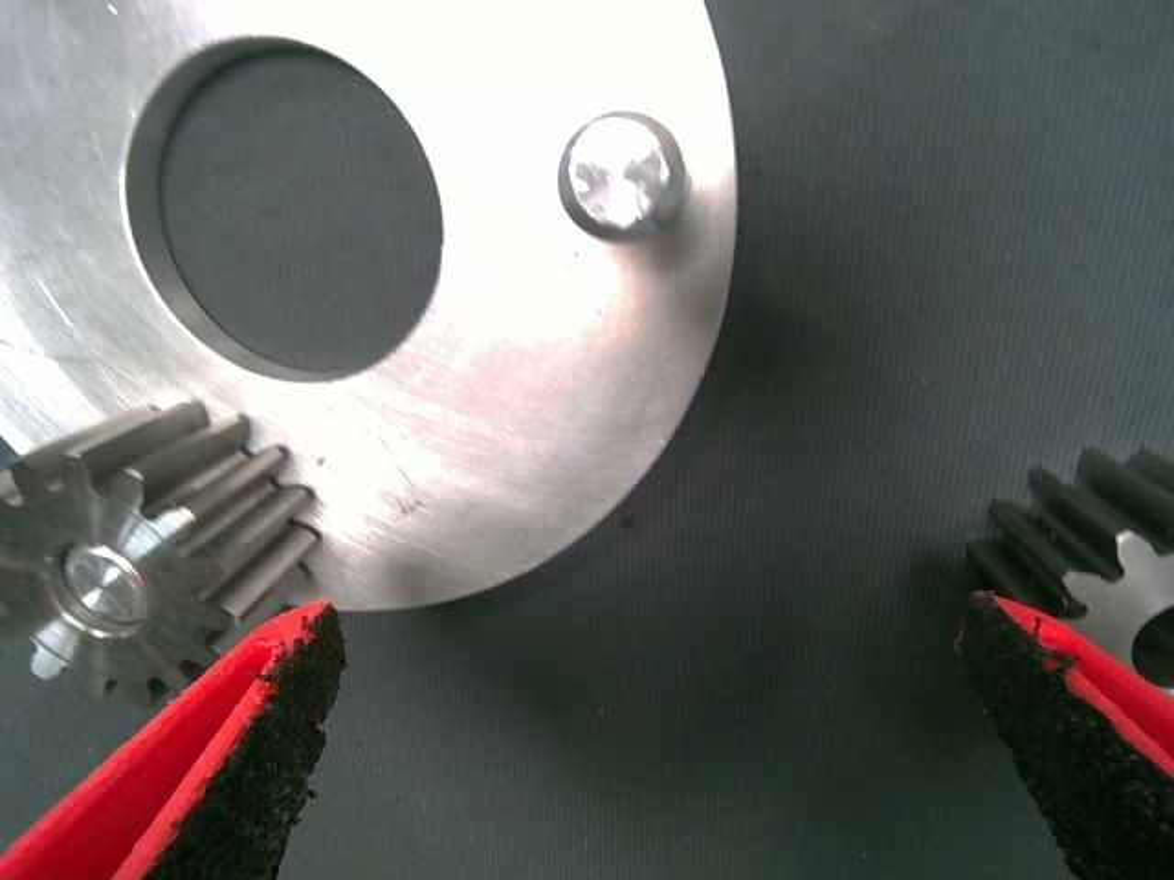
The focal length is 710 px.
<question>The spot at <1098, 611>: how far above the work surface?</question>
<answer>Roughly 26 millimetres</answer>
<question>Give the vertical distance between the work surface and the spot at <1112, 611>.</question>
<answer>Roughly 27 millimetres</answer>
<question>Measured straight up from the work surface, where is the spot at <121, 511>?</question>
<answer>Roughly 33 millimetres</answer>
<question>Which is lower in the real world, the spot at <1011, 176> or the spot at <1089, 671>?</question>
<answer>The spot at <1011, 176></answer>
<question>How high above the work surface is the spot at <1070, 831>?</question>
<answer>Roughly 50 millimetres</answer>
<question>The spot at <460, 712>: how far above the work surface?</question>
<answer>Roughly 0 millimetres</answer>
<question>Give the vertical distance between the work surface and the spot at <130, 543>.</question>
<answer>Roughly 33 millimetres</answer>
